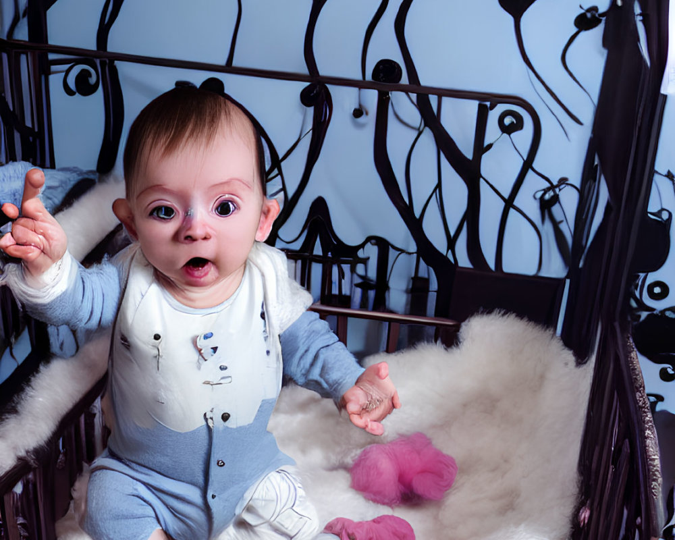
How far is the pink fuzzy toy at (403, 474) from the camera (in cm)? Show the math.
Endpoints: (350, 475), (456, 463)
Actual size ≈ 12.4 cm
Size in the image = √((456 − 350)² + (475 − 463)²) = 107 px
Focal length ≈ 620 px
Distance from the camera = focal length × actual size / size in the image = 620 × 12.4 / 107 = 71.9 cm
